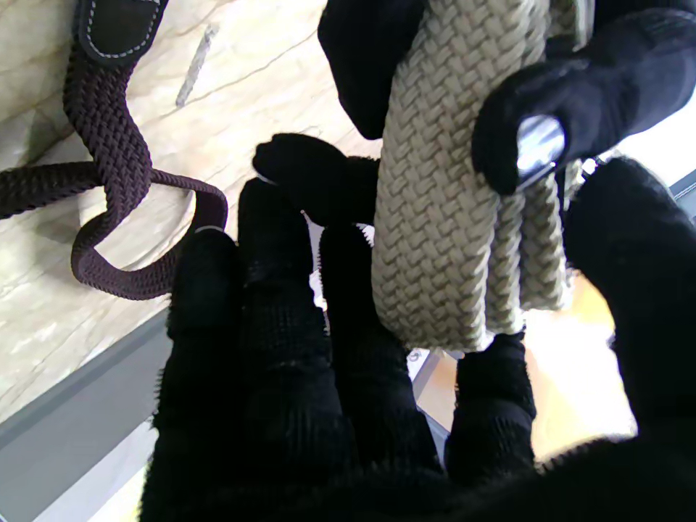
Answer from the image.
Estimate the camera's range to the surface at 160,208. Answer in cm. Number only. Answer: 30.5
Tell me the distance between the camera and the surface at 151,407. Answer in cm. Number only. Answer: 40.2
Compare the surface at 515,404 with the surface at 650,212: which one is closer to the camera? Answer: surface at 650,212
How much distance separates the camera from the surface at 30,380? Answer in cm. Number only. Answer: 34.6
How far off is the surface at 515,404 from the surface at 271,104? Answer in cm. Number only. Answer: 28.5
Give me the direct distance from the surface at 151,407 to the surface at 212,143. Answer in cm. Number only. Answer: 27.1
